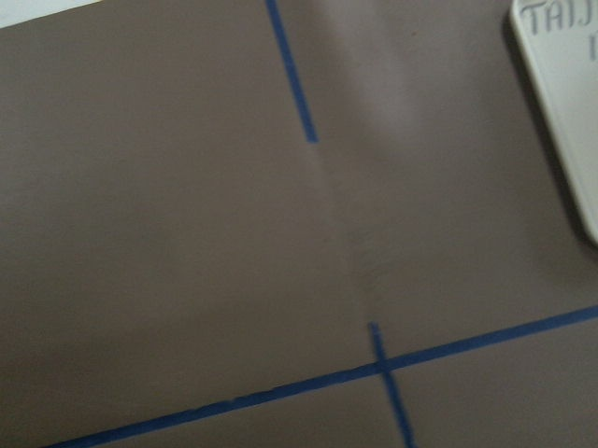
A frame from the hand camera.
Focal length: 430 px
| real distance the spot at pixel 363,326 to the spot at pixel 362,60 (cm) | 24 |
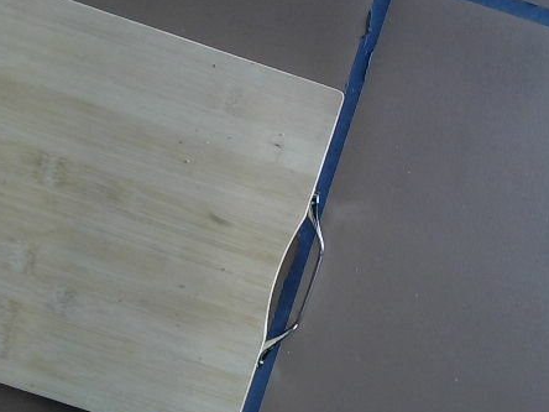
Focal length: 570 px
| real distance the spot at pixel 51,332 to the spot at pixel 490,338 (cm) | 29 |
